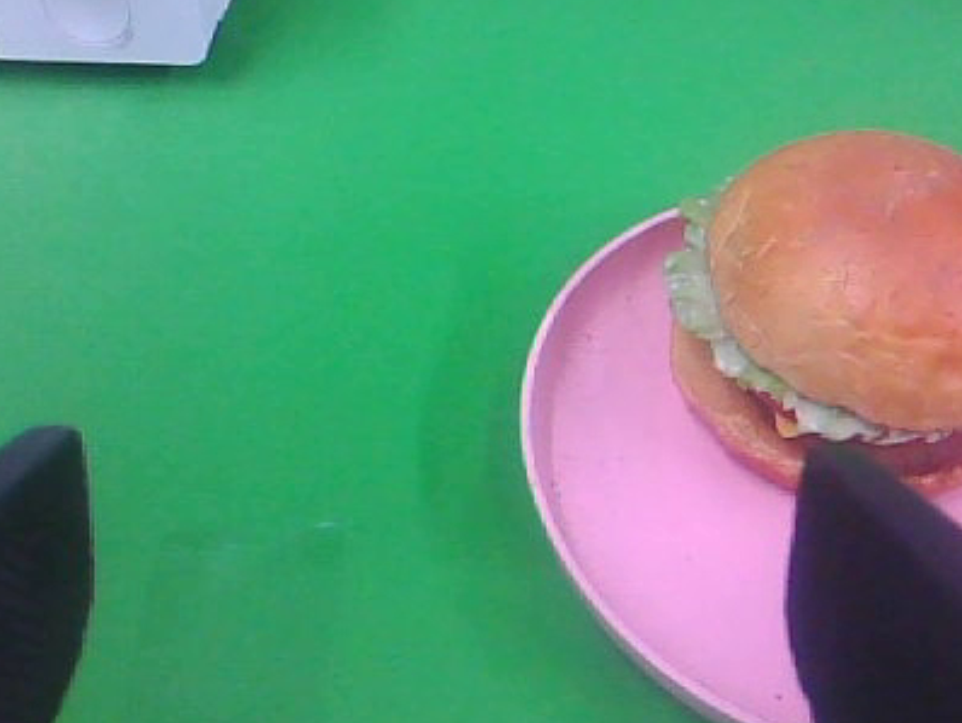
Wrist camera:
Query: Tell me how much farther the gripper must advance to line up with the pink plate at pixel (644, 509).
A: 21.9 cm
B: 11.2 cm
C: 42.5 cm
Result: A: 21.9 cm
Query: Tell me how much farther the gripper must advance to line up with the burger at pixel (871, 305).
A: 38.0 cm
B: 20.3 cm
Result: B: 20.3 cm
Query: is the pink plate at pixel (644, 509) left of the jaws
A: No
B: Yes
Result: A: No
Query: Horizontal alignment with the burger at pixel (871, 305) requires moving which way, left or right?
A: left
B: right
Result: B: right
